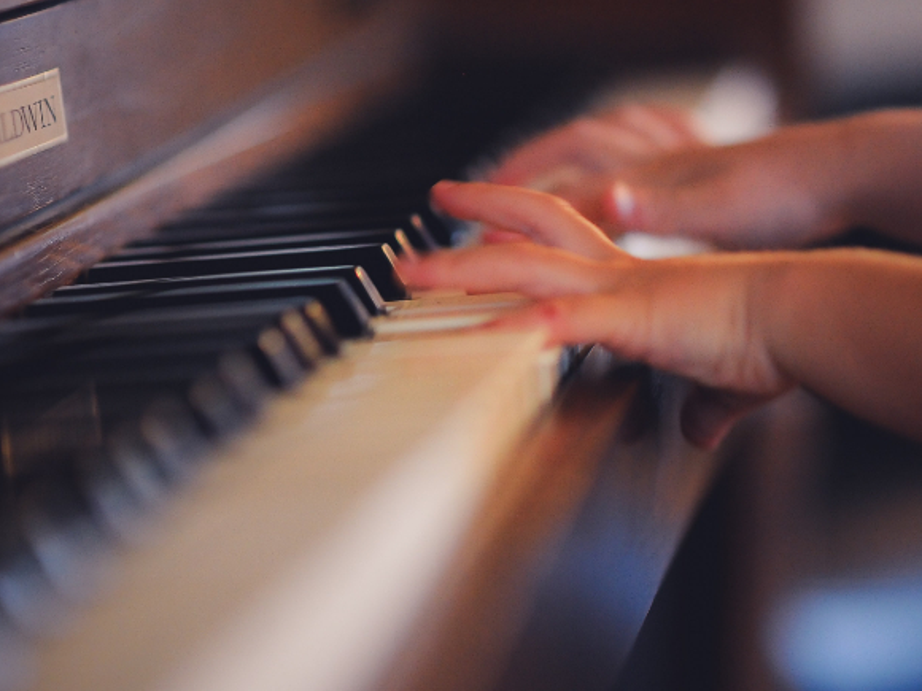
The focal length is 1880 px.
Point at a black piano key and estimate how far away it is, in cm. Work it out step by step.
Location: (212, 294)
Edges: (27, 307), (368, 310)
Span in the image = sqrt((368 - 27)^2 + (310 - 307)^2) = 341 px
True span: about 8.9 cm
Distance = focal length * true span / span in the image = 1880 * 8.9 / 341 = 49.1 cm
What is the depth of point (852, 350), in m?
0.509
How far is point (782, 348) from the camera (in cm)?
51.6
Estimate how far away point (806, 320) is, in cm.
51.2
